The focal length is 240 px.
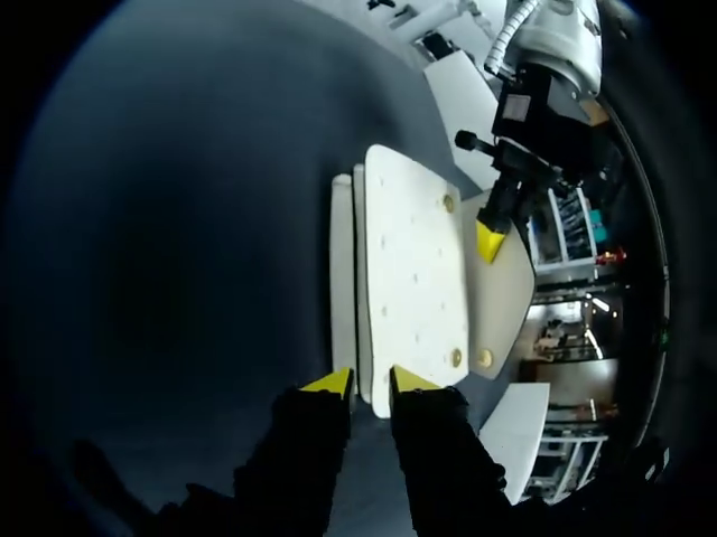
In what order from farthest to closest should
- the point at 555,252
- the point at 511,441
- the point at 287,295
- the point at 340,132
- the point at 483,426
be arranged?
the point at 555,252, the point at 483,426, the point at 511,441, the point at 340,132, the point at 287,295

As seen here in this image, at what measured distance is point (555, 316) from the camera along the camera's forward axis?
10.427 feet

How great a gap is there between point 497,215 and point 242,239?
0.201 m

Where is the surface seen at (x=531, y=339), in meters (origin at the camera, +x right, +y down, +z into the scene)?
(3.028, 1.141, 3.618)

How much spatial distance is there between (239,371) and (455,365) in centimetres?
18.2

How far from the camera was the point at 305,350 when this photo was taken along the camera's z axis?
0.170 metres

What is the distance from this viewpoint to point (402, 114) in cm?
33.0

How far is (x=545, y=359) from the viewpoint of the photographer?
334.1cm

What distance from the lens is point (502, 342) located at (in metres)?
0.187

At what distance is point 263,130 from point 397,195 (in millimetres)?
129

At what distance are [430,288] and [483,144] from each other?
11.9cm

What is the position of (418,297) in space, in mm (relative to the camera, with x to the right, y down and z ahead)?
(36, 14, 175)

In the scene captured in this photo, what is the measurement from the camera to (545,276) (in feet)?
6.857

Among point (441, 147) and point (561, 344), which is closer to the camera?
point (441, 147)

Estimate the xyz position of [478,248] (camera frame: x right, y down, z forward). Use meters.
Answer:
(0.106, -0.029, 0.214)

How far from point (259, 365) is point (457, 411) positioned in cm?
12.8

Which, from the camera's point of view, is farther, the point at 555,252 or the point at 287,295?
the point at 555,252

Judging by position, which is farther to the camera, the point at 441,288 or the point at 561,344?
the point at 561,344

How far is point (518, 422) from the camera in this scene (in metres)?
0.399

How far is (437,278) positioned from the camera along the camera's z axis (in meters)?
0.194

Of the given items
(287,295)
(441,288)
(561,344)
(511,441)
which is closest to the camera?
(287,295)

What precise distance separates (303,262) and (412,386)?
0.413ft

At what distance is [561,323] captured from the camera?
3.189 m
